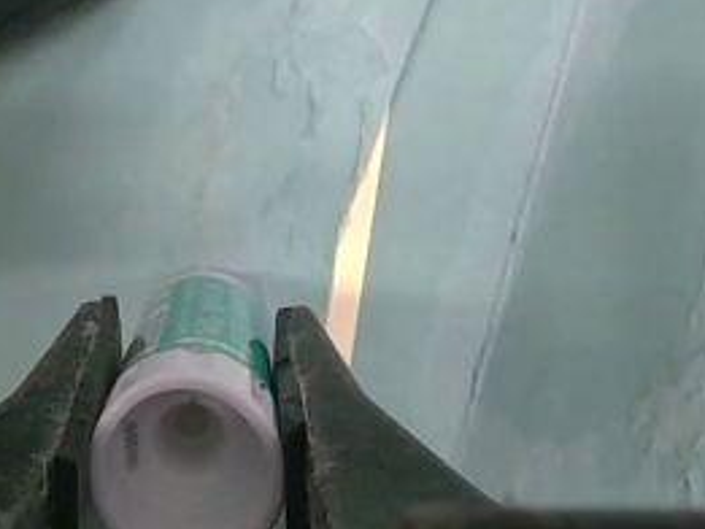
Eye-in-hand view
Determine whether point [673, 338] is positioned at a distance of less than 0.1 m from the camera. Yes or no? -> No
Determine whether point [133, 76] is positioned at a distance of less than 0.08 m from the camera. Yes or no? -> No
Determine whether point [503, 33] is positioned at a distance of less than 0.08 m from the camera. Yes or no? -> No
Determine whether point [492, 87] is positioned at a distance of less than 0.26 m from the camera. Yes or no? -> Yes
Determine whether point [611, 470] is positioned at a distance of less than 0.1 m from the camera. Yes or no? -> No
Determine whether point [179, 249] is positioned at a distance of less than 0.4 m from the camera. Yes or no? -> Yes
